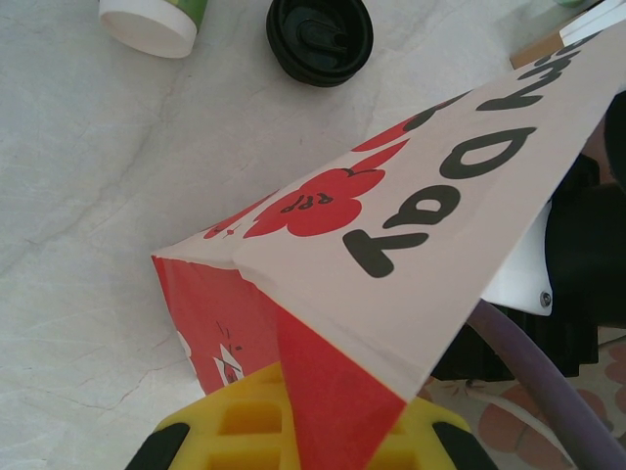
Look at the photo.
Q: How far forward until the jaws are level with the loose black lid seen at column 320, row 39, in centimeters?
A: 30.1 centimeters
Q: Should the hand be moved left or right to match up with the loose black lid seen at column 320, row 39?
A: right
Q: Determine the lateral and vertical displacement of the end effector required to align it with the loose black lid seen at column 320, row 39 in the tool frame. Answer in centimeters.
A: right 1.1 centimeters, up 8.0 centimeters
